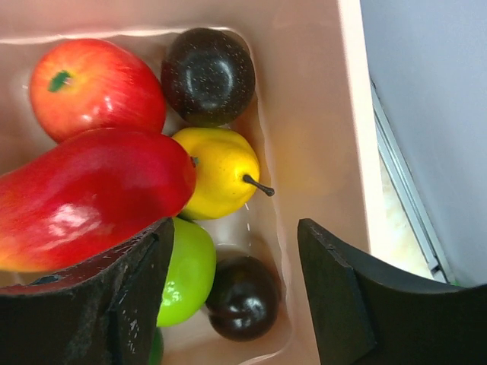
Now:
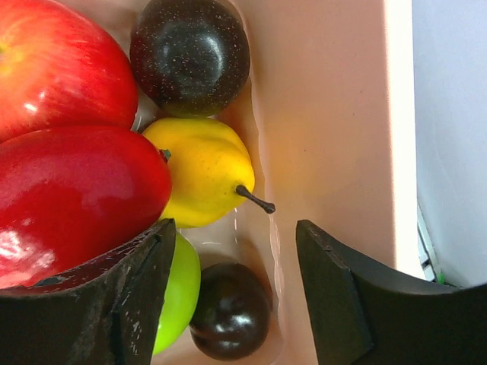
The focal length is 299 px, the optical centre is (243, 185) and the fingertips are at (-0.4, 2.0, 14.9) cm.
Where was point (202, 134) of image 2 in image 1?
[218, 138]
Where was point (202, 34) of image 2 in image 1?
[216, 59]
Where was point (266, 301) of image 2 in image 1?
[275, 290]
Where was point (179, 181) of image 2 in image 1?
[200, 175]
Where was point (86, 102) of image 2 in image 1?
[128, 112]
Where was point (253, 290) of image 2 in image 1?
[264, 280]
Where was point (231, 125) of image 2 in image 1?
[242, 133]
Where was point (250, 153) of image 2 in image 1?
[258, 156]
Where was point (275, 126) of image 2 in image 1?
[278, 134]
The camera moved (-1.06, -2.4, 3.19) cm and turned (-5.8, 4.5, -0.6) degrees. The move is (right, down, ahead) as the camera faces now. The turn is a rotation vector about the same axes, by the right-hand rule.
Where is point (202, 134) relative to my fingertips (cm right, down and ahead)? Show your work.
In image 1: (218, 138)
Lens distortion: small
With the camera's turn undone = (218, 138) rotated by (5.8, -4.5, 0.6) degrees = (194, 105)
Disparity in y = 105 - 134 = -29 px
Pixels from centre = 105 - 185 = -80 px
Depth = (focal length * move down - pixels from centre * move ahead) / disparity = (299 * (-2.4) - (-80) * 3.19) / (-29) = (-717.6 - (-255.2)) / (-29) = -462.4 / (-29) = 15.9 cm
Right of the camera = (x - centre x) * depth / focal length = (202 - 243) * 15.9 / 299 = -2.2 cm
Down from the camera = (y - centre y) * depth / focal length = (134 - 185) * 15.9 / 299 = -2.7 cm
Offset = (right, down, depth) - fingertips = (-2.2, -2.7, 15.9) - (-0.4, 2.0, 14.9) = (-1.8, -4.7, 1.0) cm
Would the fingertips close on that exact spot? no
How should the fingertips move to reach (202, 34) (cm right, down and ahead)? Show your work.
In image 1: (216, 59)
Lens distortion: small
With the camera's turn undone = (216, 59) rotated by (5.8, -4.5, 0.6) degrees = (192, 20)
Disparity in y = 20 - 34 = -14 px
Pixels from centre = 20 - 185 = -165 px
Depth = (focal length * move down - pixels from centre * move ahead) / disparity = (299 * (-2.4) - (-165) * 3.19) / (-14) = (-717.6 - (-526.35)) / (-14) = -191.25 / (-14) = 13.7 cm
Right of the camera = (x - centre x) * depth / focal length = (202 - 243) * 13.7 / 299 = -1.9 cm
Down from the camera = (y - centre y) * depth / focal length = (34 - 185) * 13.7 / 299 = -6.9 cm
Offset = (right, down, depth) - fingertips = (-1.9, -6.9, 13.7) - (-0.4, 2.0, 14.9) = (-1.5, -8.9, -1.2) cm
Would the fingertips close on that exact spot? no
